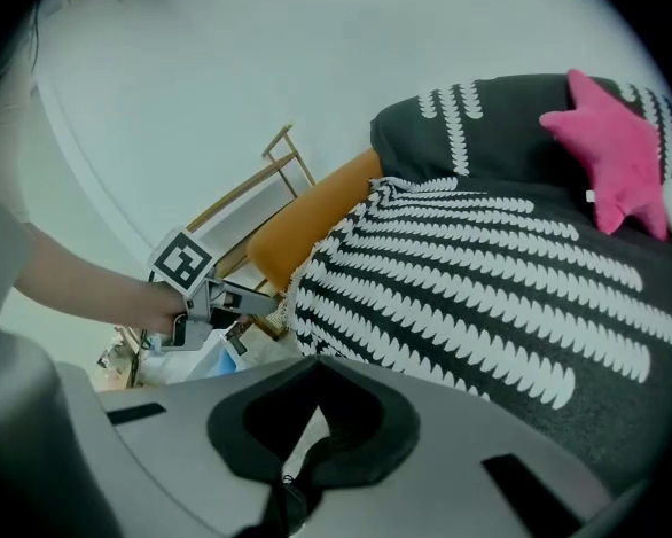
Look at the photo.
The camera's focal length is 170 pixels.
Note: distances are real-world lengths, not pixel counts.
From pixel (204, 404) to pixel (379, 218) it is 490 millimetres.
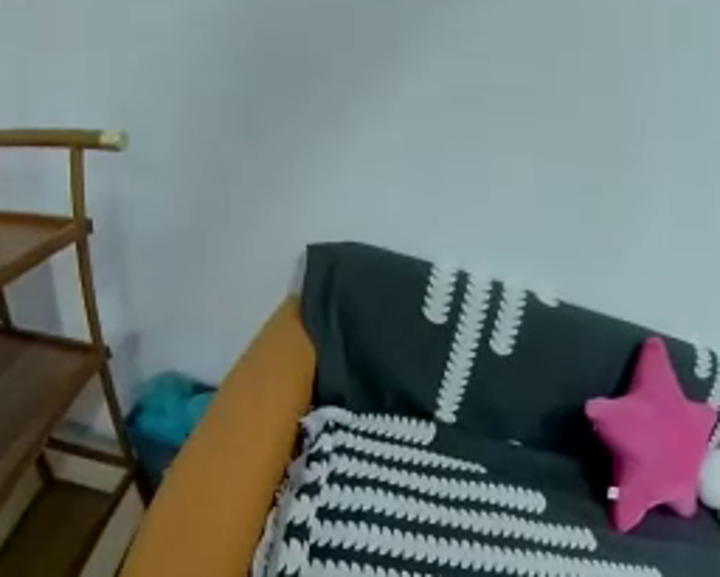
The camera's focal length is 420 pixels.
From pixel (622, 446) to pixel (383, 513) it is 475 millimetres.
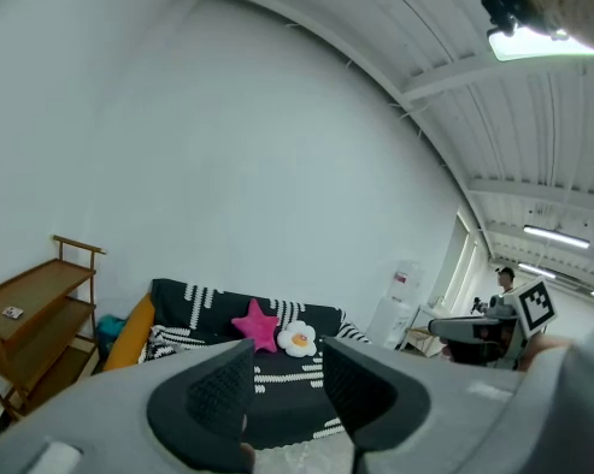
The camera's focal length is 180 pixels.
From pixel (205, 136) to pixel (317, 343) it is 1719 millimetres.
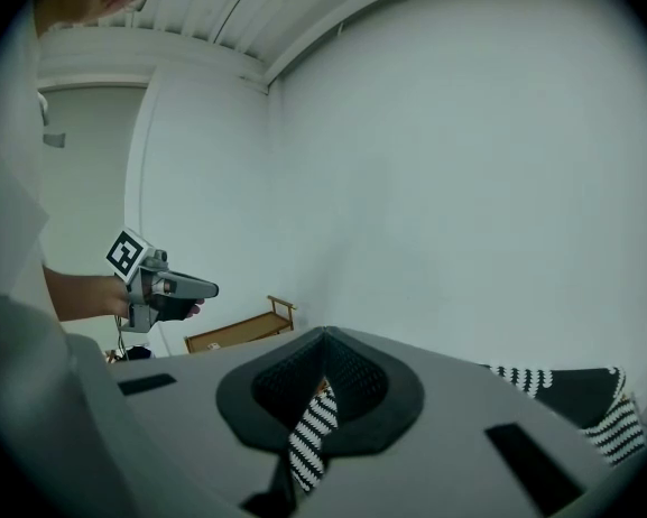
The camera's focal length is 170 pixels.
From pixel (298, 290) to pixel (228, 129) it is 1450 millimetres.
